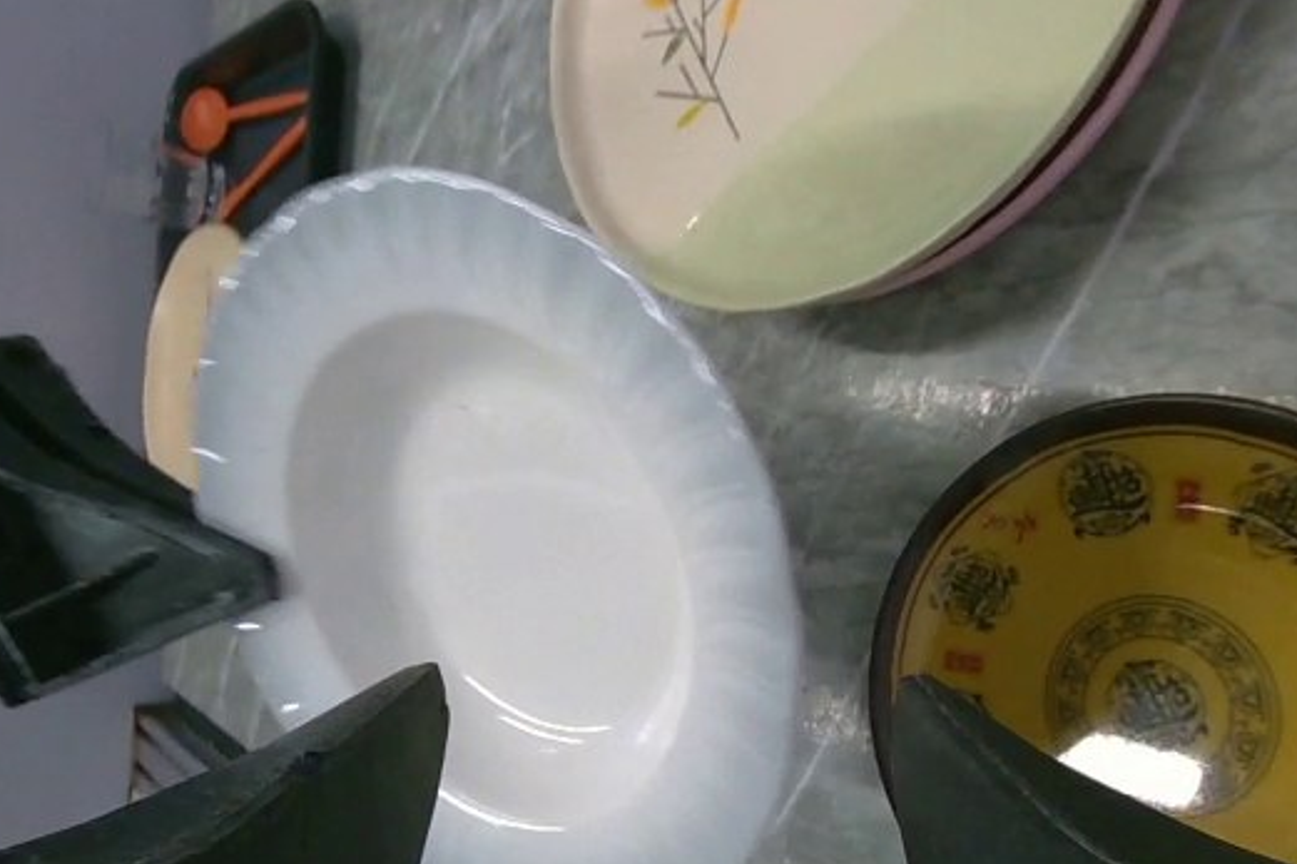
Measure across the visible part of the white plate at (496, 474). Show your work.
True size ≈ 17.4 cm
Opposite edges: (240, 262), (761, 828)
Size in the image = √((761 - 240)² + (828 - 262)²) = 769 px
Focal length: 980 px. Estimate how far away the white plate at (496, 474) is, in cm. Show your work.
Distance = focal length × true size / size in the image = 980 × 17.4 / 769 = 22.2 cm
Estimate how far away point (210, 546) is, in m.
0.261
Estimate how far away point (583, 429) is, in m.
0.210
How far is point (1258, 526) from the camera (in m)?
0.222
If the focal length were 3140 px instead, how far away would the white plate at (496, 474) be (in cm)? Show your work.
Distance = focal length × true size / size in the image = 3140 × 17.4 / 769 = 71.0 cm
